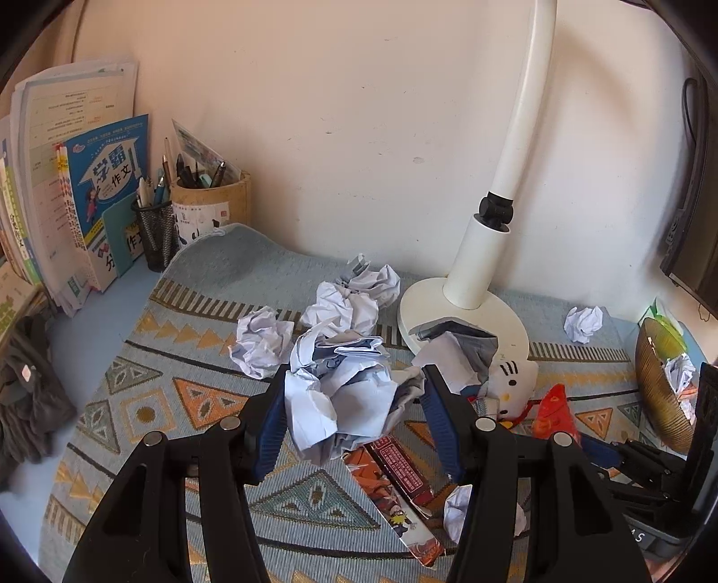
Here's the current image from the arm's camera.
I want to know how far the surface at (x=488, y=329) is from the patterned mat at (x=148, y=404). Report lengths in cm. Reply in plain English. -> The 3D distance between the surface at (x=488, y=329) and the patterned mat at (x=148, y=404) comes to 32.4 centimetres.
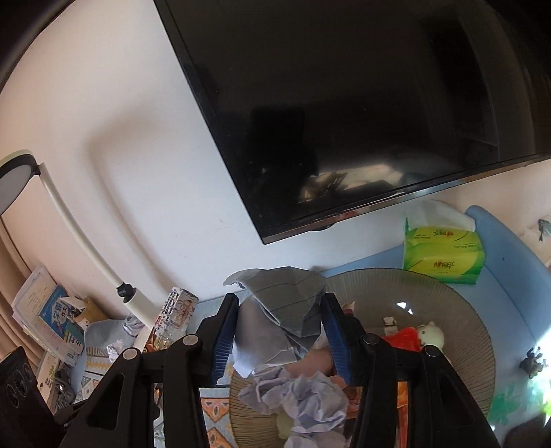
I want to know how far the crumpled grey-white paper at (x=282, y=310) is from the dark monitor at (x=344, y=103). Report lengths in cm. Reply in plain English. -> The 3D distance between the crumpled grey-white paper at (x=282, y=310) and the dark monitor at (x=344, y=103) comes to 14.9 centimetres.
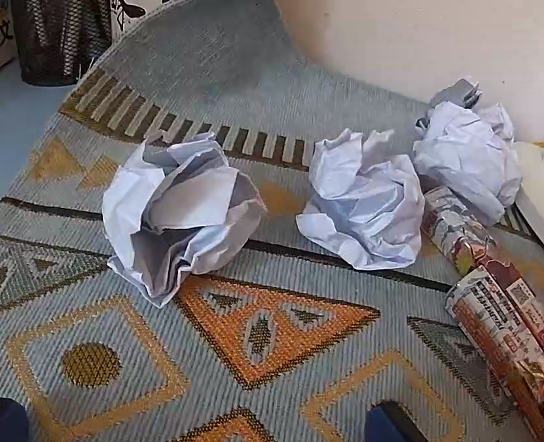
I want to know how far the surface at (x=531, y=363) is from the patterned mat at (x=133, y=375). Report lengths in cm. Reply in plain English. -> The 3D distance between the surface at (x=531, y=363) and the patterned mat at (x=133, y=375) comes to 13.4 centimetres.
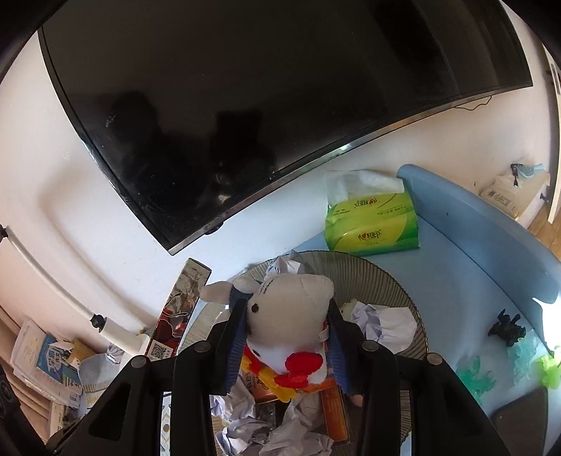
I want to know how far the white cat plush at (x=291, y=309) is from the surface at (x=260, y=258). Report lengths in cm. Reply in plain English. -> The 3D distance between the white cat plush at (x=291, y=309) and the surface at (x=260, y=258) comes to 30.9 centimetres.
